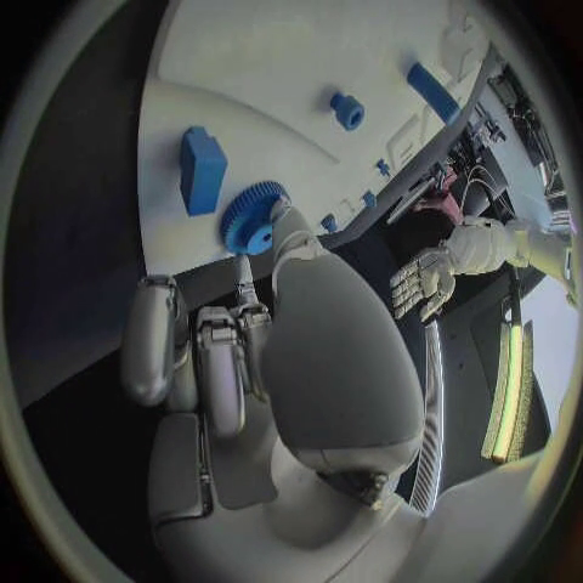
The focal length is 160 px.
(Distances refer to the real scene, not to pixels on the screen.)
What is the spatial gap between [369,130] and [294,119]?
0.09m

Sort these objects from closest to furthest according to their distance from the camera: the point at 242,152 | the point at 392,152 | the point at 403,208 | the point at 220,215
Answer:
the point at 242,152 < the point at 220,215 < the point at 392,152 < the point at 403,208

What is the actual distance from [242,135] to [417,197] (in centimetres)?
173.3

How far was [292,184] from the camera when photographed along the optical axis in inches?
5.27

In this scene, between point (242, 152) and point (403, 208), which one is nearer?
point (242, 152)

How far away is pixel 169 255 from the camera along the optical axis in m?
0.11

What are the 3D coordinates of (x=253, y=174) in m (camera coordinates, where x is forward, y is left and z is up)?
(0.098, 0.022, 0.063)

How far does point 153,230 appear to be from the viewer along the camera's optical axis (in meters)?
0.08

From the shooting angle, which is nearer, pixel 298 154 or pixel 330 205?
pixel 298 154

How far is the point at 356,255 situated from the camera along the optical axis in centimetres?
147.5

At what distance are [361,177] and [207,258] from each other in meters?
0.22

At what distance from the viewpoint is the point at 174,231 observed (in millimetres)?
94

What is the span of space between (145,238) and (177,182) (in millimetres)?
38

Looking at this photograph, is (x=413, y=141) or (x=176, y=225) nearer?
(x=176, y=225)

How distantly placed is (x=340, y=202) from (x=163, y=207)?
0.24 m

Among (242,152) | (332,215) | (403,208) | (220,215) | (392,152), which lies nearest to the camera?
(242,152)

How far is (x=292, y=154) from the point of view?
0.10m

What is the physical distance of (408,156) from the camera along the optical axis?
0.20m

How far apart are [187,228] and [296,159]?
9.0cm

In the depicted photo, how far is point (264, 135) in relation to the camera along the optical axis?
77mm

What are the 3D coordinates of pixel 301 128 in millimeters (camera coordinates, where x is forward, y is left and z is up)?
(83, -9, 82)

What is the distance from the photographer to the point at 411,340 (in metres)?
1.64

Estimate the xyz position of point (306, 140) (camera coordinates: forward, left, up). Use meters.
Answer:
(0.095, -0.014, 0.084)
